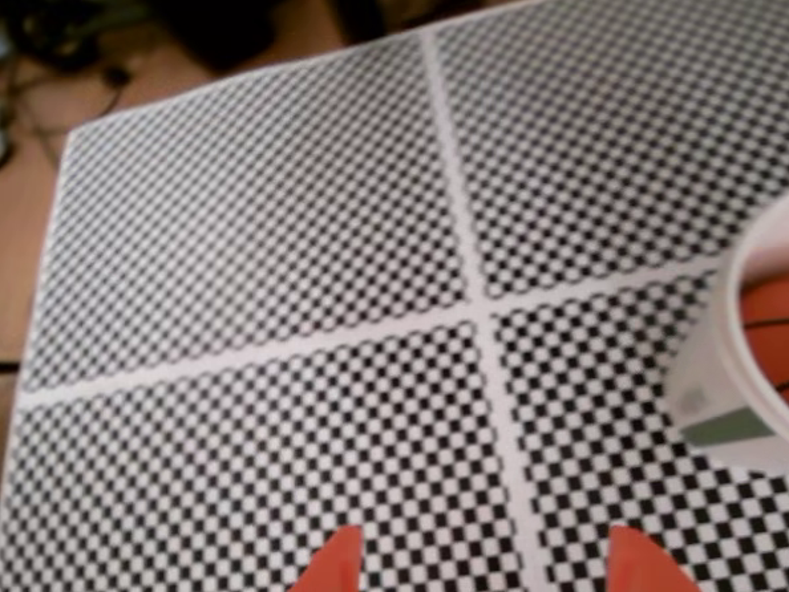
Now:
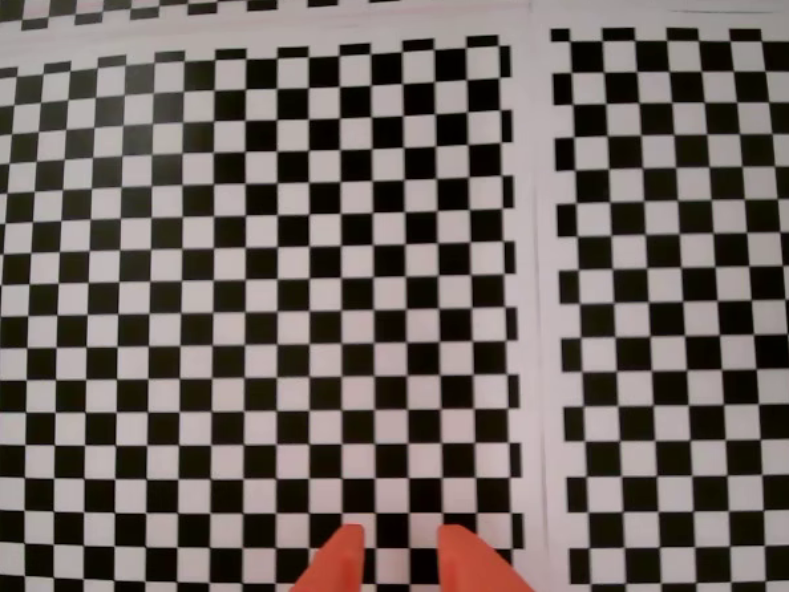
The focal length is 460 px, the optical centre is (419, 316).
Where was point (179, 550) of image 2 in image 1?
[366, 554]
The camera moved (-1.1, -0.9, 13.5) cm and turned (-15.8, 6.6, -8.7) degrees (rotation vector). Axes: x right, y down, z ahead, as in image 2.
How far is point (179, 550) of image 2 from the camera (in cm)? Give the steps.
In image 1: (366, 554)
Lens distortion: small
With the camera's turn undone = (366, 554) rotated by (15.8, -6.6, 8.7) degrees = (295, 400)
Shift in y = 400 − 550 = -150 px
Pixels from centre = 400 − 316 = 84 px
Depth = (focal length × move down − pixels from centre × move ahead) ÷ shift = (460 × (-0.9) − 84 × 13.5) ÷ (-150) = (-414 − 1134) ÷ (-150) = -1548 ÷ (-150) = 10.3 cm
